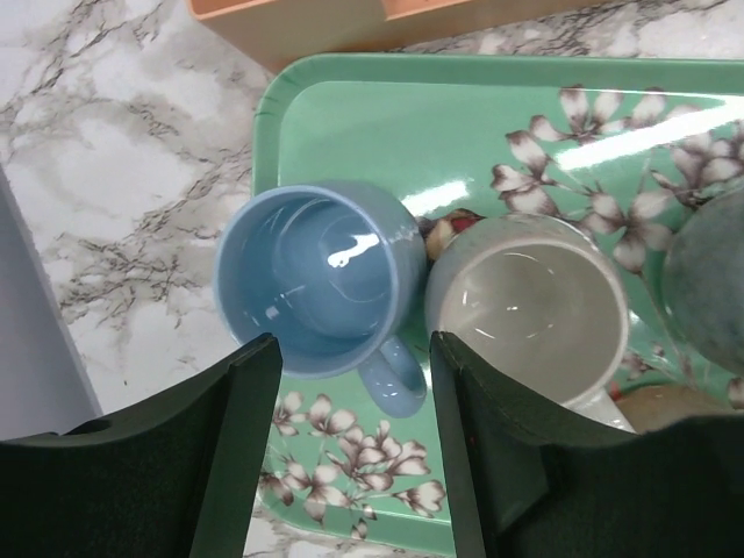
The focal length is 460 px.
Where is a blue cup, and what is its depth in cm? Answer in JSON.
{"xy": [321, 266], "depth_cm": 29.4}
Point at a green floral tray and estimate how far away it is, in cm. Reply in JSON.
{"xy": [619, 154], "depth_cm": 25.5}
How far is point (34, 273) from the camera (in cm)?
34.4
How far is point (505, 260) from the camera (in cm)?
26.8
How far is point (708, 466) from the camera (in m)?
0.032
